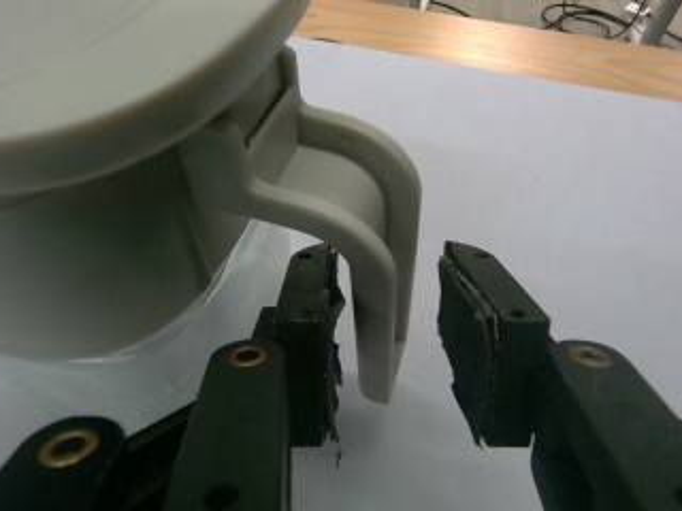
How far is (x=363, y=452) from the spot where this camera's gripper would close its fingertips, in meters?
0.06

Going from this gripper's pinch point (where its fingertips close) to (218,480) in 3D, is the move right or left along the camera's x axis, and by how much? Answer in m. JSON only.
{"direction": "left", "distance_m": 0.024}

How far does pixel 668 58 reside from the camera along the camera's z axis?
306mm

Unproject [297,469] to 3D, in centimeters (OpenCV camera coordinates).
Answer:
(-1.2, 6.1, 13.3)

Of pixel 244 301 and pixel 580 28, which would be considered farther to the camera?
pixel 580 28

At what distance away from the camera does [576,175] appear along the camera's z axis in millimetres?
208

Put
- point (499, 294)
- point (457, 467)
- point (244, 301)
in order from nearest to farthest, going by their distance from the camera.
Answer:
point (499, 294) < point (457, 467) < point (244, 301)

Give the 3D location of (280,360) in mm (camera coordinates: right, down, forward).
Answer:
(-9, 16, 68)

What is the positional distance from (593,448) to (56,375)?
15.4 cm

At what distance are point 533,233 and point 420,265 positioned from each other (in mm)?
50

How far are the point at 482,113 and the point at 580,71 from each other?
11.2 cm

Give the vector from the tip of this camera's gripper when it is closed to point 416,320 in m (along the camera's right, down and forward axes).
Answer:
(0.016, 0.016, 0.050)

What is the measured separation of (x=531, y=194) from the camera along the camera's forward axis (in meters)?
0.20

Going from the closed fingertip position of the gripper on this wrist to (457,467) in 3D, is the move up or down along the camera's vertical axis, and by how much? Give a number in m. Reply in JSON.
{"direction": "down", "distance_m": 0.055}

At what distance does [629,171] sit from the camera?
0.21m

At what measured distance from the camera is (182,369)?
0.15 meters

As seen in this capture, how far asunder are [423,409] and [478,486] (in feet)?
0.09

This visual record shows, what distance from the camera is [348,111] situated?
9.11 inches

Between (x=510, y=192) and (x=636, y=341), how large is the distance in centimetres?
7.7

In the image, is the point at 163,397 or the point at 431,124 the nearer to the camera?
the point at 163,397

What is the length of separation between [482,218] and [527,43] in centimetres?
18.9

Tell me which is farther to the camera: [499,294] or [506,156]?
[506,156]

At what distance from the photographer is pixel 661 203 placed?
19.9 centimetres

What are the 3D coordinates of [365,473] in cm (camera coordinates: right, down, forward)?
(0.7, 6.3, 13.3)

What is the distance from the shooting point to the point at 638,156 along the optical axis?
217mm

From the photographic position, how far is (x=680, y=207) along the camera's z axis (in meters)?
0.20

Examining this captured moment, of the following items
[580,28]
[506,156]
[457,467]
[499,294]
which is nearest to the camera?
[499,294]
